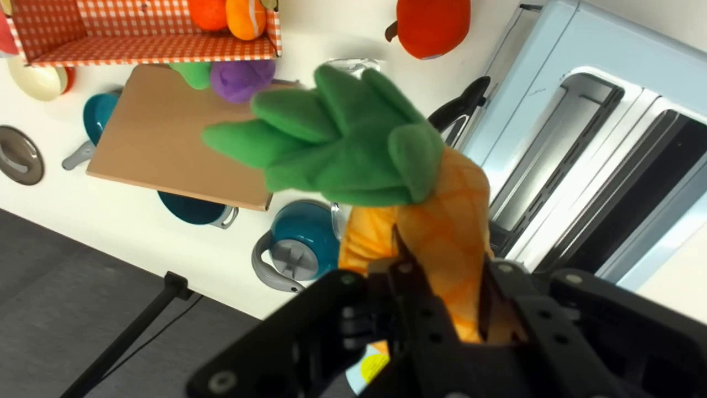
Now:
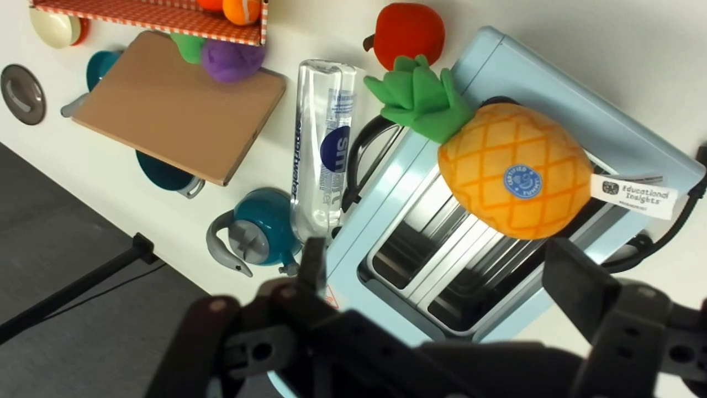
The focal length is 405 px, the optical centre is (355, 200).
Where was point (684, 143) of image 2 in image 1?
out of view
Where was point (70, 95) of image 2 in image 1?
[70, 146]
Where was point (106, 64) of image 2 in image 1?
[103, 108]
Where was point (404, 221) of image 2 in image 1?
hidden
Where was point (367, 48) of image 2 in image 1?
[389, 38]
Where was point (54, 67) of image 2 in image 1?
[45, 121]
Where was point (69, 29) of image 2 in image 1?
[56, 79]
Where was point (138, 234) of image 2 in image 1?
[169, 273]
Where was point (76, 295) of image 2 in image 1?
[126, 350]
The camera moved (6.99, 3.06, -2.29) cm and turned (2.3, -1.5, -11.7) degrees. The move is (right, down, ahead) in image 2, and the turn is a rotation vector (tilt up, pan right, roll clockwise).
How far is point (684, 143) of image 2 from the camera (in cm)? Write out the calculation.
In image 1: out of view, so can't triangulate
Depth ≈ 43.3 cm
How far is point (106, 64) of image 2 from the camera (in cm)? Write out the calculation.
In image 1: (103, 108)
Lens distortion: small
Corrected for the turn = (103, 108) rotated by (-2.3, 1.5, 11.7) degrees = (141, 79)
Disparity in x = 141 - 106 = 35 px
Pixels from centre = 141 - 355 = -214 px
Depth = (focal length * move right - pixels from centre * move ahead) / disparity = (405 * 6.99 - (-214) * (-2.29)) / 35 = (2830.95 - 490.06) / 35 = 2340.89 / 35 = 66.9 cm
